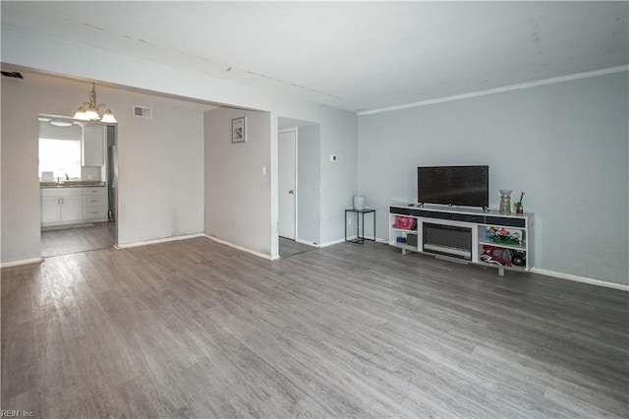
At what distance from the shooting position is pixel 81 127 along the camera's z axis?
25.1 ft

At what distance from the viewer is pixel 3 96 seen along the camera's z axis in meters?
4.14

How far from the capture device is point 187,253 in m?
5.02

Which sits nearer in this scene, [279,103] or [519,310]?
[519,310]

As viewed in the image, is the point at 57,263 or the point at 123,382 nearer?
the point at 123,382

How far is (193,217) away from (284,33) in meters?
4.56

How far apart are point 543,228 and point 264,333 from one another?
3827 millimetres

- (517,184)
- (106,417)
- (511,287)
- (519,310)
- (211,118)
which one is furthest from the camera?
(211,118)

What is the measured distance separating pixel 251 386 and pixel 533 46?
12.3ft

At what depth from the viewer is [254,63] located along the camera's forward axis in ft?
11.0

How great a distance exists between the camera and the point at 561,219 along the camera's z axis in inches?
153

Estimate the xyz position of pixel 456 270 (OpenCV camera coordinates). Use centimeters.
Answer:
(193, 83, 414)

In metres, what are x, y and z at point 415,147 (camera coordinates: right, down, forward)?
(1.73, -1.07, 5.24)

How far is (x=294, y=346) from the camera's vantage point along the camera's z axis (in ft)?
7.64

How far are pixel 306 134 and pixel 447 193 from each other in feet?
8.60

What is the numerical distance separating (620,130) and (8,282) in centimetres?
727

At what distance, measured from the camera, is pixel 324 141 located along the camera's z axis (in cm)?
541

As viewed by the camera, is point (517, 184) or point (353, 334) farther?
point (517, 184)

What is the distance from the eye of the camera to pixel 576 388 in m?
1.88

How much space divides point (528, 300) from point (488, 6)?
2.77m

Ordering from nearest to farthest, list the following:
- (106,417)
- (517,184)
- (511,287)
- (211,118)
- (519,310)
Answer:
(106,417) < (519,310) < (511,287) < (517,184) < (211,118)

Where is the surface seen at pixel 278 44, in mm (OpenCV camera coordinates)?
(-335, -1536, 2850)

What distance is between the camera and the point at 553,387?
6.20 feet
